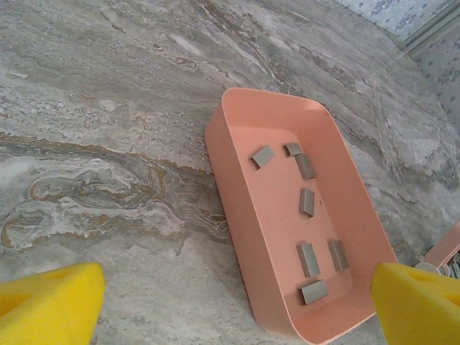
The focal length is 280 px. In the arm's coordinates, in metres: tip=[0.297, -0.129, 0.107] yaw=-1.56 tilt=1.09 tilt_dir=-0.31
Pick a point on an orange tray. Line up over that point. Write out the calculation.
Orange tray: at (218, 162)
Going straight down, the gripper lands at: (153, 307)
Offset right in the picture ≈ 0.028 m
Offset up in the picture ≈ 0.099 m
Picture right, in the arm's axes = (cos(yaw), sin(yaw)) = (cos(-1.56), sin(-1.56)) = (0.011, -1.000)
Picture up, in the arm's axes = (-sin(yaw), cos(yaw)) = (1.000, 0.011)
Move = offset right * picture right + offset up * picture up = 0.028 * (0.011, -1.000) + 0.099 * (1.000, 0.011) = (0.099, -0.027) m
Goal = tip + move = (0.297, -0.129) + (0.099, -0.027) = (0.396, -0.156) m
Length of the move = sqrt(0.099^2 + (-0.027)^2) = 0.103 m
Lined up before moving (within 0.02 m)? 0.103 >= 0.02, so no
